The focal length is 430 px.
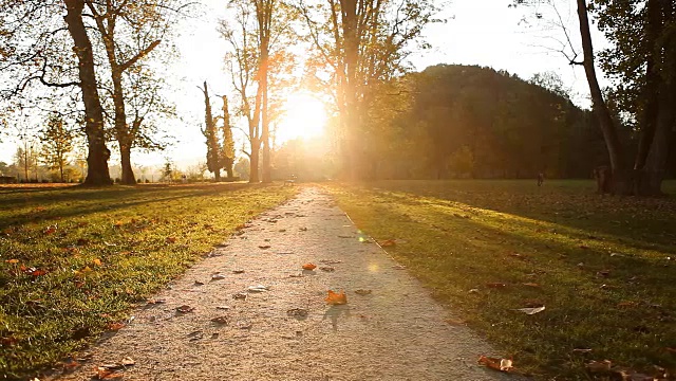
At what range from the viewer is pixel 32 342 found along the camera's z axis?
10.1 feet

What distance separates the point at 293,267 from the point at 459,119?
67.3 metres

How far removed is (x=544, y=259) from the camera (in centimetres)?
632

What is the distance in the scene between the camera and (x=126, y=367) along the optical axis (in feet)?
9.07

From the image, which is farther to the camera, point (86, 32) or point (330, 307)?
point (86, 32)

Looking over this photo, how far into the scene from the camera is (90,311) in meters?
3.74

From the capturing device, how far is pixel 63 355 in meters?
2.89

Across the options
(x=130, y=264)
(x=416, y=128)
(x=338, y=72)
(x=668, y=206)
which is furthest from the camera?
(x=416, y=128)

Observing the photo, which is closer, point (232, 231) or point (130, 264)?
point (130, 264)

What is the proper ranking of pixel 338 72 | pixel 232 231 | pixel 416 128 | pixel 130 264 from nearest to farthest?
pixel 130 264
pixel 232 231
pixel 338 72
pixel 416 128

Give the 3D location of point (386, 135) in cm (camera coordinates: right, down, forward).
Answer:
(515, -583, 4656)

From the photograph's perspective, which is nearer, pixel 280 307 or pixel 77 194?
pixel 280 307

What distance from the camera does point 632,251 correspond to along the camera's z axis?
7.30 metres

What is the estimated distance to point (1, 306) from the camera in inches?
150

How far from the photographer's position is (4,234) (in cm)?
757

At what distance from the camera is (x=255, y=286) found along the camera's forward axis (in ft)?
15.6

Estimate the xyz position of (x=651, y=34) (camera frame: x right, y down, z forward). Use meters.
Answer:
(12.85, -6.39, 17.83)

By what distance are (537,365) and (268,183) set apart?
32.3 m

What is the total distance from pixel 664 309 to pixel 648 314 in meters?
0.32

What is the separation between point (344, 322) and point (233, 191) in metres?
20.6

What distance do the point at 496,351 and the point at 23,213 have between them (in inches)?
439

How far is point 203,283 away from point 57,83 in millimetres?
11463

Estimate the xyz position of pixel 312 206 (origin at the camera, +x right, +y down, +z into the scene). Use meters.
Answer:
(-0.84, 0.53, 14.03)
